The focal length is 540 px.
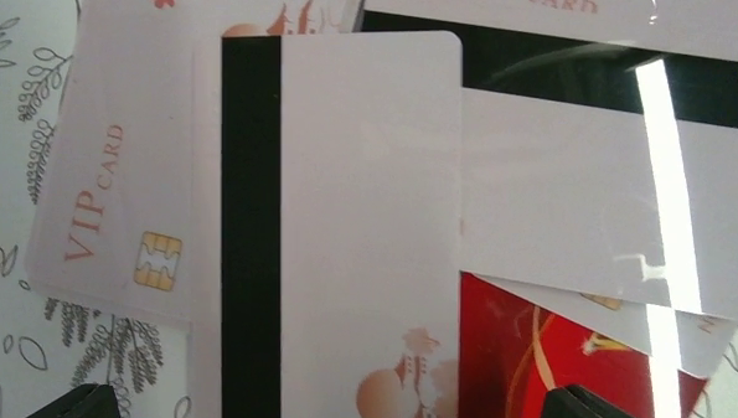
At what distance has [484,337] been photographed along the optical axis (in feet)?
0.37

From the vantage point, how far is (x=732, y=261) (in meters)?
0.11

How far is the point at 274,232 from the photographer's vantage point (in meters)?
0.11

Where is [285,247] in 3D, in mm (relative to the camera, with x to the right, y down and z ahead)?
(-17, 8, 110)

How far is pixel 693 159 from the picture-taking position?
0.359 ft

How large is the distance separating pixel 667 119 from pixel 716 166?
0.51 inches

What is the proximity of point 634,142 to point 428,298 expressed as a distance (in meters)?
0.05

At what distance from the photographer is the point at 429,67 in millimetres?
110

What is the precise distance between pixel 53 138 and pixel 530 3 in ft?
0.34

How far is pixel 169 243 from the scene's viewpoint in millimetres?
111

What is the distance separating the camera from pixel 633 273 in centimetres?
11.0

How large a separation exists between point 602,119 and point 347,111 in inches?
1.97

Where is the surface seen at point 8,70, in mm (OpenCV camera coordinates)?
(-81, -31, 114)

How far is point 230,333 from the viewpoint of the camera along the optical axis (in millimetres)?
109

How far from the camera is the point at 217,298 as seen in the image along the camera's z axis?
0.362 ft

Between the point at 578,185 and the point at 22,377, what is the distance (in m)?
0.13

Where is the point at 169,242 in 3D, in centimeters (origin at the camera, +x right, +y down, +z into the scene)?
(-4.3, 0.7, 11.1)
